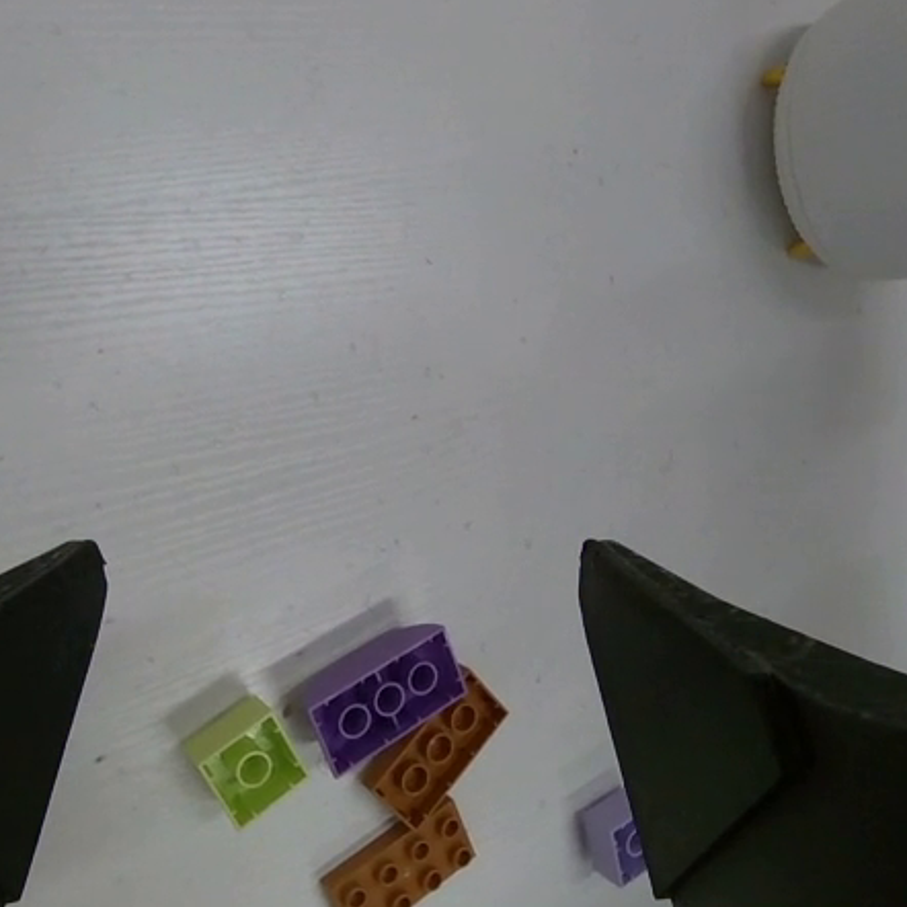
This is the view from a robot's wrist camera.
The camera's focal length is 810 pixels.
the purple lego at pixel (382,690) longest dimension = 0.062 m.
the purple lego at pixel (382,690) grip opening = 0.037 m.
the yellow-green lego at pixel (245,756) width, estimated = 0.031 m.
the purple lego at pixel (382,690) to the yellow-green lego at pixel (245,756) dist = 0.060 m.
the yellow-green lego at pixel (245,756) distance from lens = 0.281 m.
